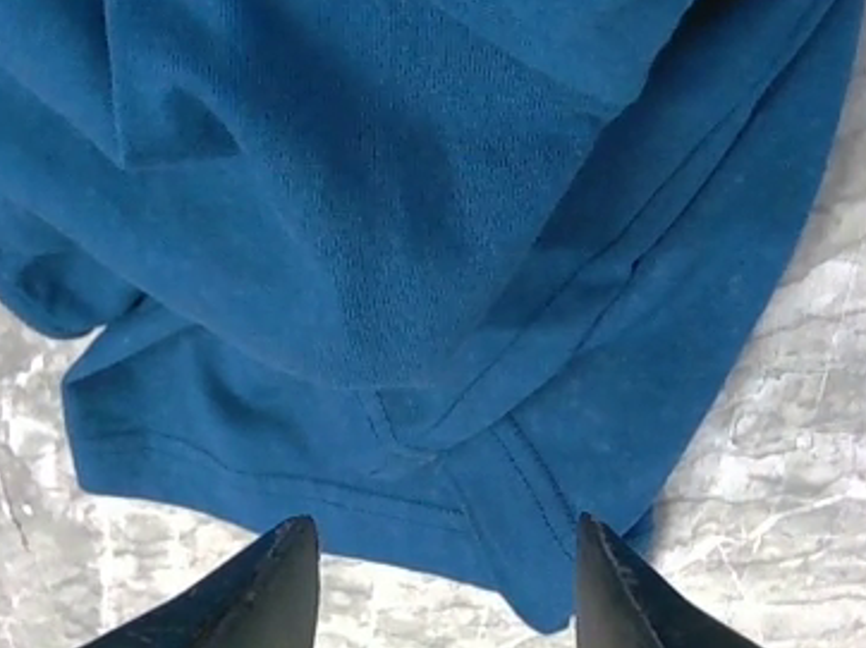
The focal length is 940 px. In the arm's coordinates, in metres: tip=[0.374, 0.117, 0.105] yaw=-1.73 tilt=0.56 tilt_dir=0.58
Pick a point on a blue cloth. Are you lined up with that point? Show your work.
Blue cloth: at (412, 163)
Spot straight below the gripper: (591, 357)
Offset right in the picture ≈ -0.015 m
Offset up in the picture ≈ 0.053 m
Picture right, in the arm's axes = (cos(yaw), sin(yaw)) = (cos(-1.73), sin(-1.73)) = (-0.159, -0.987)
Picture up, in the arm's axes = (-sin(yaw), cos(yaw)) = (0.987, -0.159)
Move = offset right × picture right + offset up × picture up = -0.015 × (-0.159, -0.987) + 0.053 × (0.987, -0.159) = (0.055, 0.006) m
Target = tip + move = (0.374, 0.117) + (0.055, 0.006) = (0.429, 0.123) m
Distance to move = √(0.055² + 0.006²) = 0.055 m
Lined up (within 0.02 m)? 0.055 ≥ 0.02, so no
